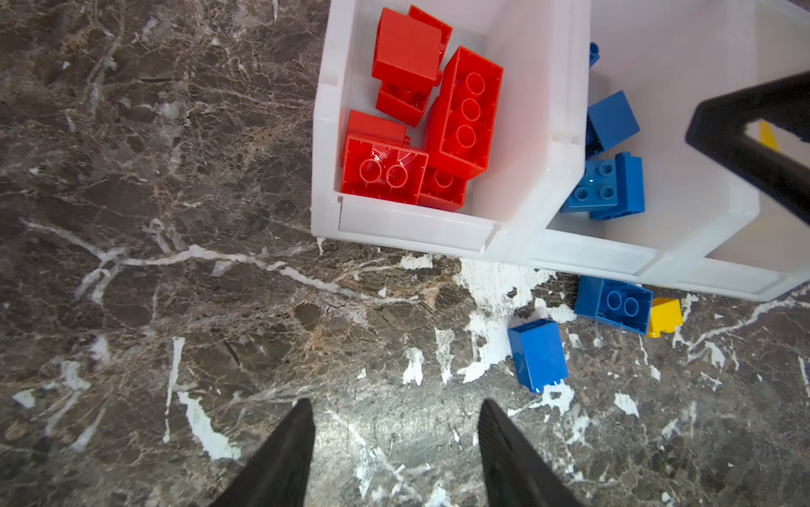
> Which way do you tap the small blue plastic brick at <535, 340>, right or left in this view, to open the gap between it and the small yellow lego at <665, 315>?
left
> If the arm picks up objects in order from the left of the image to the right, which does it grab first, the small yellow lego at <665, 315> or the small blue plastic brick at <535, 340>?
the small blue plastic brick
